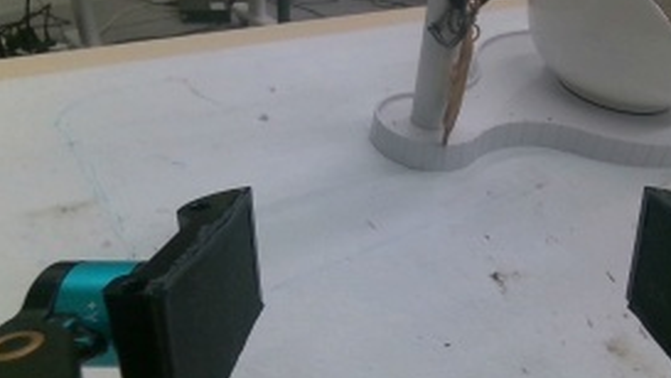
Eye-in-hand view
Estimate, in the real 3D scene, the distance from point <89, 251> to point <527, 217>. Use mm. Digits only.
186
Estimate, in the real 3D scene, the distance from point <229, 15> to point <65, 310>. Use mm. Digits only.
2160
Estimate, in the real 3D scene, the distance from point <28, 47> to point <630, 359>. Use mm. Digits only.
1942
So how far away from us is point <229, 15> in this picture in mm? Digits only.
2105
depth of point <527, 217>
Use mm. Digits only.
243
Which is more close to camera, point <65, 310> or point <630, 359>?
point <65, 310>
What is the depth value of point <28, 47> in mm? Digits only.
1753
